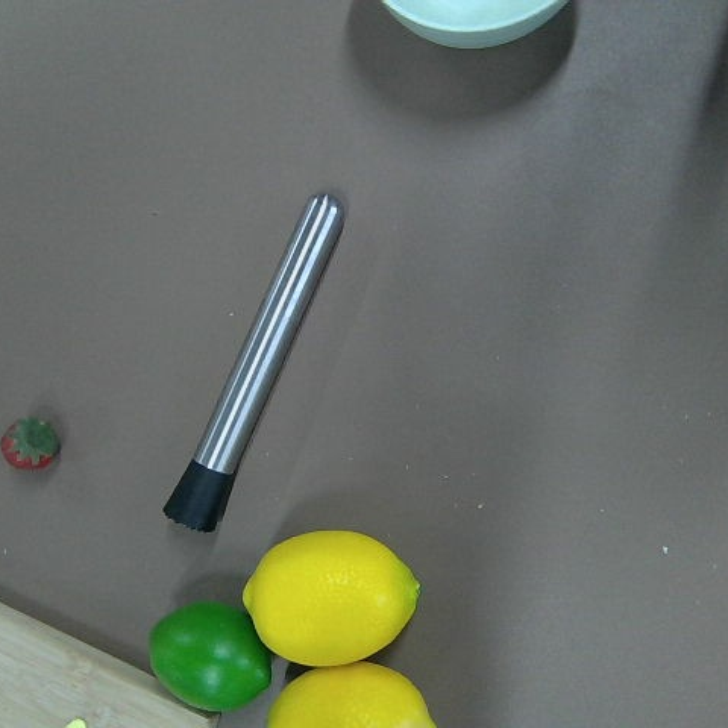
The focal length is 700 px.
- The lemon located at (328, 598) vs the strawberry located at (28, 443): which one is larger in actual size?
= lemon
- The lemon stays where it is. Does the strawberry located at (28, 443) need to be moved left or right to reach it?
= right
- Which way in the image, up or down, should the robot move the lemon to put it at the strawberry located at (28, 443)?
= up
